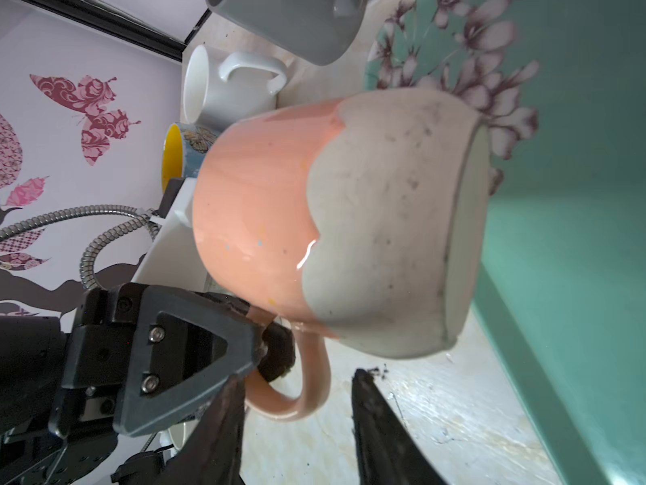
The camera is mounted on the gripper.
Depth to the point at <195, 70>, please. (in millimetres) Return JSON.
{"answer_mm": 289}
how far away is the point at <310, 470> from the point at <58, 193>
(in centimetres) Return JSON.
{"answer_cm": 65.4}
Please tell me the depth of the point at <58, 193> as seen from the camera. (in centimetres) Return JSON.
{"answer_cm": 50.4}
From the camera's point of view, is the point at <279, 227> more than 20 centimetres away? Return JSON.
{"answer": false}
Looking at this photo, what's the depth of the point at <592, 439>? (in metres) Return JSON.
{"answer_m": 0.146}
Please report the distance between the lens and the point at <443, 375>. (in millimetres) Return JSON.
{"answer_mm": 196}
